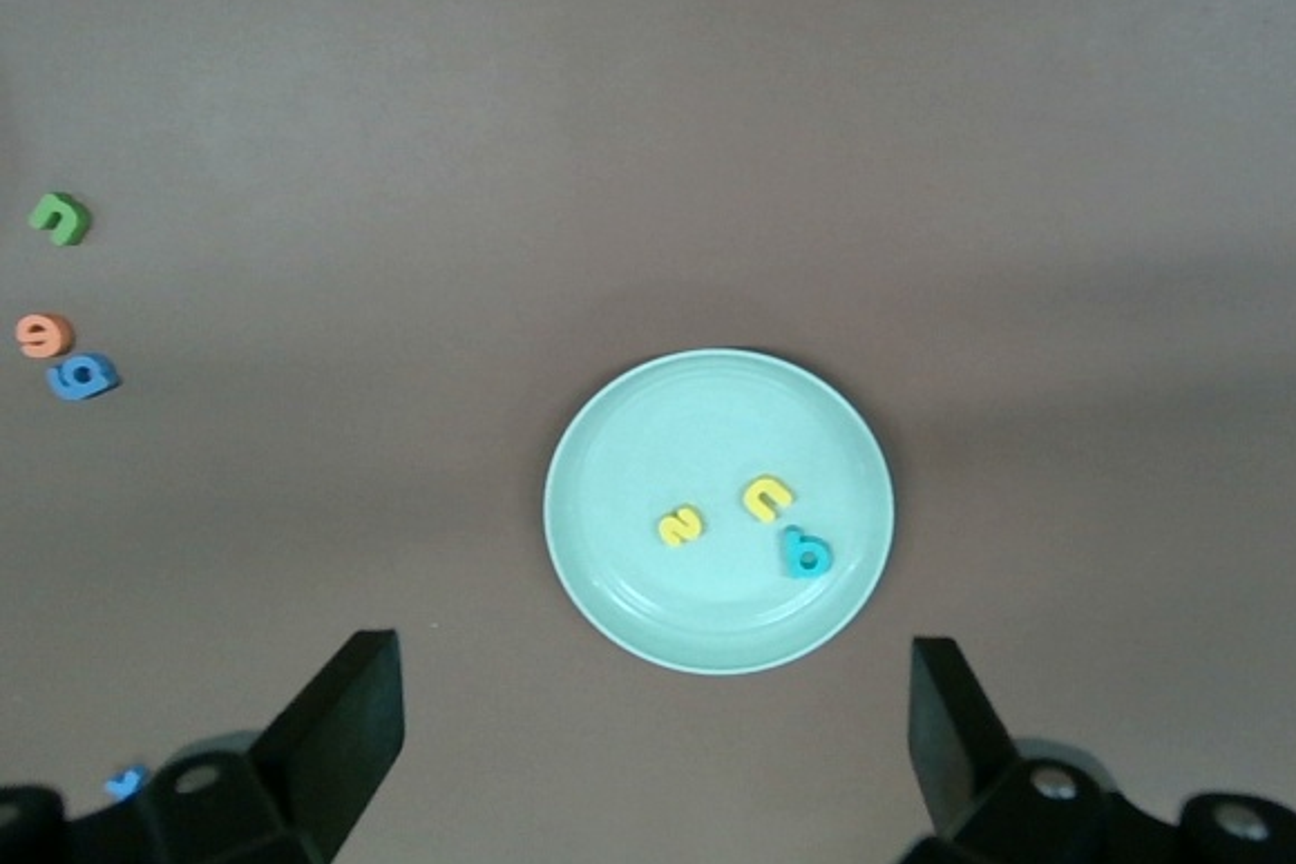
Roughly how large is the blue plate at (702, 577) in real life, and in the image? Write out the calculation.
Physical span ≈ 19.8 cm
Opposite edges: (546, 511), (892, 511)
Span in pixels = 892 - 546 = 346 px
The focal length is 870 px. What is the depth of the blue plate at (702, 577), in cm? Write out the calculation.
Depth = focal length × physical span / span in pixels = 870 × 19.8 / 346 = 49.8 cm
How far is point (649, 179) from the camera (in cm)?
47.7
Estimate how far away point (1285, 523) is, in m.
0.504
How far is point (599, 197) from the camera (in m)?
0.480
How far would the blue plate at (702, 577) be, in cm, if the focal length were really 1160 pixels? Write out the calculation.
Depth = focal length × physical span / span in pixels = 1160 × 19.8 / 346 = 66.4 cm
